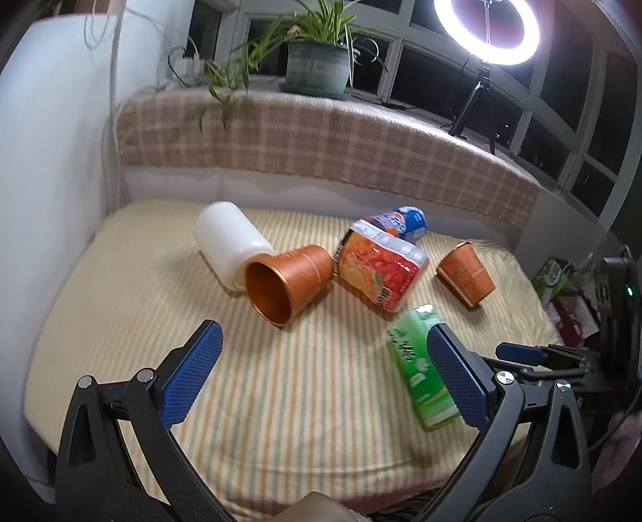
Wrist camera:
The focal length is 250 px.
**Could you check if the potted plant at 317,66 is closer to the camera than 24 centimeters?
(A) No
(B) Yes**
(A) No

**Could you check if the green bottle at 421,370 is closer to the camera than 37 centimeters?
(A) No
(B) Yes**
(B) Yes

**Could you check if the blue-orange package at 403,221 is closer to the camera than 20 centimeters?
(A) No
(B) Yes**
(A) No

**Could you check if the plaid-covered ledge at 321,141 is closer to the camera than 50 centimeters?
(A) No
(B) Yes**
(B) Yes

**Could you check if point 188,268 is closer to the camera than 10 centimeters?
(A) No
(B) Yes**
(A) No

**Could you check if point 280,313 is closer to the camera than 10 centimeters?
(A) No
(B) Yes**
(A) No

